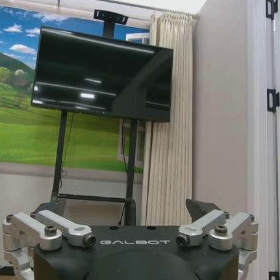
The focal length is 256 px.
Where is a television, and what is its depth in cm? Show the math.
Pixel: (100, 73)
Opposite edges: (35, 66), (171, 85)
Apparent size = √((171 - 35)² + (85 - 66)²) = 137 px
Actual size ≈ 96.3 cm
Distance = focal length · actual size / apparent size = 256 · 96.3 / 137 = 179.9 cm
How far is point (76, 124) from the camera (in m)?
1.965
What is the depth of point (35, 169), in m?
1.879
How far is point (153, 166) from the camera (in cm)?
187.7
